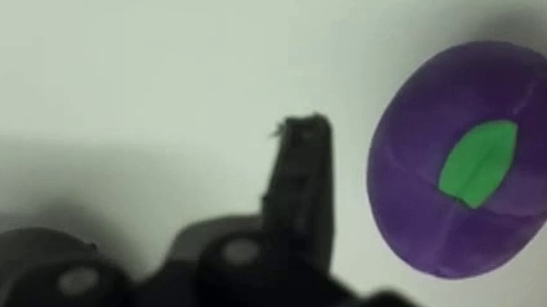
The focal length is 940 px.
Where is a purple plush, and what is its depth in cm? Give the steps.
Position in the image: (472, 154)
Endpoints: (410, 265), (530, 50)
Span in pixels = √((530 − 410)² + (265 − 50)²) = 246 px
Real span ≈ 8.1 cm
Distance = focal length × real span / span in pixels = 940 × 8.1 / 246 = 31.0 cm
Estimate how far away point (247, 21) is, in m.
0.38
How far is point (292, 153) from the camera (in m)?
0.14
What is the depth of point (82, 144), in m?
0.41
